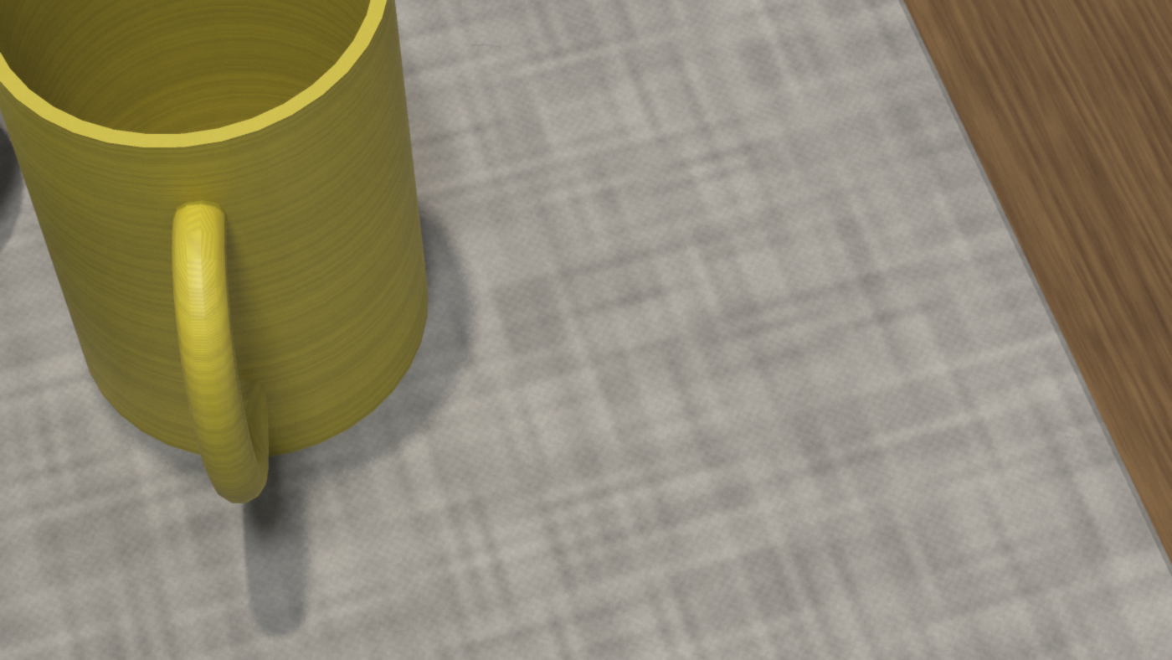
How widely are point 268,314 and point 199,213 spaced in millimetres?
44

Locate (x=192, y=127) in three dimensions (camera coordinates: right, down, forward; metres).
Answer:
(-0.089, -0.046, 0.568)

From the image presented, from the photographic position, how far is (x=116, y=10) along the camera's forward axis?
0.525 m

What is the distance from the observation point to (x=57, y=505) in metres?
0.543

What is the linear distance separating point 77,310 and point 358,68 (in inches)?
3.90

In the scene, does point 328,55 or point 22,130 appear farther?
point 328,55

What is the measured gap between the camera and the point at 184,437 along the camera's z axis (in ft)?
1.786

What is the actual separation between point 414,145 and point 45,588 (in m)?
0.138

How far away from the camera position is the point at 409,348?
55.5cm

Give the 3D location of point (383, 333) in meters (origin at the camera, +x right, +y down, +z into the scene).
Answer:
(-0.043, 0.001, 0.536)

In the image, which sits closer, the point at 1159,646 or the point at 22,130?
the point at 22,130

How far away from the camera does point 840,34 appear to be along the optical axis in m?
0.610

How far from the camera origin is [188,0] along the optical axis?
0.533 metres

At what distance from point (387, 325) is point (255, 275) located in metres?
0.052

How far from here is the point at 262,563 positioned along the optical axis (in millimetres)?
535

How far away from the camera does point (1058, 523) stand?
1.766 ft

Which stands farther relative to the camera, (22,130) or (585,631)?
(585,631)

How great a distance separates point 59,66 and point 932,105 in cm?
20.7

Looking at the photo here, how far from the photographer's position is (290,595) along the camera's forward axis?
0.531 metres

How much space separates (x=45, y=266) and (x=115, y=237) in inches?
3.98

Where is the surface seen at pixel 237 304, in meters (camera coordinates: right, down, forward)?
(-0.069, -0.005, 0.497)
